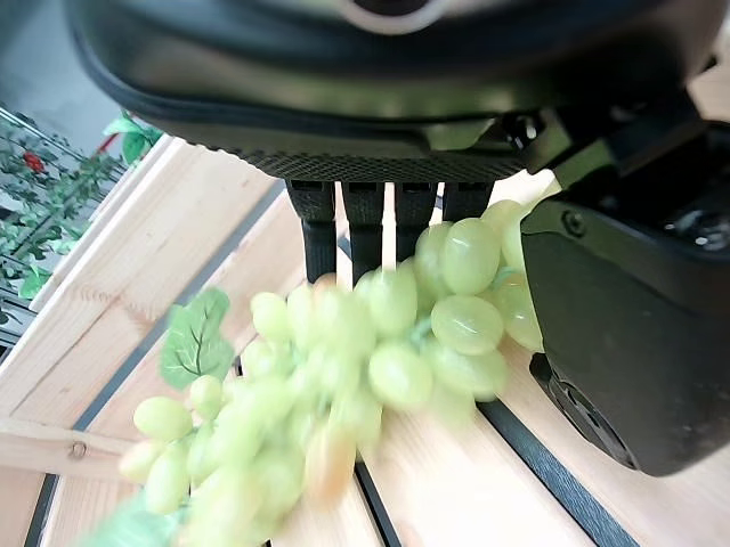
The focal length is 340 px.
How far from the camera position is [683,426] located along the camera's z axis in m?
0.06

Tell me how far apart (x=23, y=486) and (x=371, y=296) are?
29.1 cm

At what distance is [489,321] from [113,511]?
0.29m

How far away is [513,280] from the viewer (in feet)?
0.36

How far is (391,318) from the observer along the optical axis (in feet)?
0.38

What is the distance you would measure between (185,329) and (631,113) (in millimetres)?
294

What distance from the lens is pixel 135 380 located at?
27.2 cm

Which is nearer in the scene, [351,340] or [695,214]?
[695,214]

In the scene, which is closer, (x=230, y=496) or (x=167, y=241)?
(x=230, y=496)

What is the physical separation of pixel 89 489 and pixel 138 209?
201 mm

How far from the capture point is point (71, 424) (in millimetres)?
266

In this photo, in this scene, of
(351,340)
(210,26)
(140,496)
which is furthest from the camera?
(140,496)

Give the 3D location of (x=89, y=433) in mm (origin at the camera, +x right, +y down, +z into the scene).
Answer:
(-230, 114, 268)

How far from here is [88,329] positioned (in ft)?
0.83

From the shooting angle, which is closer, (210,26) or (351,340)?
(210,26)

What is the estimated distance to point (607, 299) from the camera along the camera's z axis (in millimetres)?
63

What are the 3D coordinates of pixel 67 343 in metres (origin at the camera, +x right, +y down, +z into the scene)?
(-0.229, 0.041, 0.249)

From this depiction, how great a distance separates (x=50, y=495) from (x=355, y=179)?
0.31 metres

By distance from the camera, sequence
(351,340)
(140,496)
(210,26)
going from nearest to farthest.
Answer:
1. (210,26)
2. (351,340)
3. (140,496)

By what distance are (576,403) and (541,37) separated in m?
0.08

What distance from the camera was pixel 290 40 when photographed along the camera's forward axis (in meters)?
0.04

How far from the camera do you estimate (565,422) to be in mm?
107

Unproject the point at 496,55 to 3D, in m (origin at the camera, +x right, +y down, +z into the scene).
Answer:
(0.015, -0.030, 0.045)
